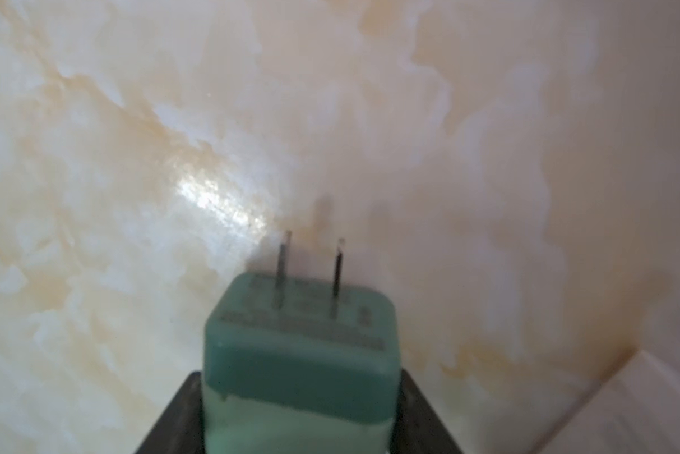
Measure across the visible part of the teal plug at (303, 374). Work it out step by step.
True span ~ 4.0 cm
Edge pixels: (203, 369), (399, 379)
Span in the image = sqrt((399 - 203)**2 + (379 - 369)**2) = 196 px
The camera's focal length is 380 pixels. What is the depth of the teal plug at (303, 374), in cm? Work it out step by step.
Depth = focal length * true span / span in the image = 380 * 4.0 / 196 = 7.8 cm
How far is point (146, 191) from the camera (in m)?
0.102
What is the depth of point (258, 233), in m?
0.098
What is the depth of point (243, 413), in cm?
7.8
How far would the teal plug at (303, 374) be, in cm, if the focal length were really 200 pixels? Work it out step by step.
Depth = focal length * true span / span in the image = 200 * 4.0 / 196 = 4.1 cm
